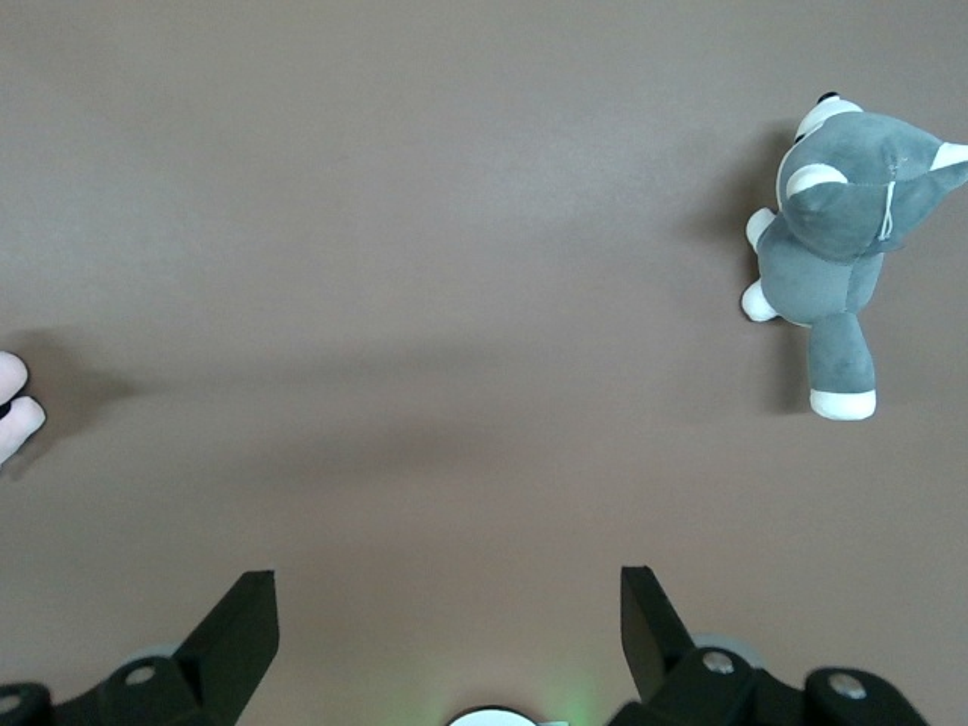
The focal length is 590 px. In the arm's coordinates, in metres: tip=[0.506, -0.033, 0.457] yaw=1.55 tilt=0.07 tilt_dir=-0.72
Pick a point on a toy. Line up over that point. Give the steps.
Toy: pixel (862, 177)
Going straight down, the gripper lands at: (493, 346)
Error right in the image ≈ 0.280 m
Error up in the image ≈ 0.147 m
Image right, in the arm's axes = (cos(yaw), sin(yaw)) = (cos(1.55), sin(1.55)) = (0.021, 1.000)
Image up, in the arm's axes = (-sin(yaw), cos(yaw)) = (-1.000, 0.021)
Move = error right * image right + error up * image up = 0.280 * (0.021, 1.000) + 0.147 * (-1.000, 0.021) = (-0.141, 0.283) m
Target = tip + move = (0.506, -0.033) + (-0.141, 0.283) = (0.365, 0.250) m
Length of the move = sqrt((-0.141)^2 + 0.283^2) = 0.316 m
Lined up to begin with (within 0.02 m)? 0.316 >= 0.02, so no
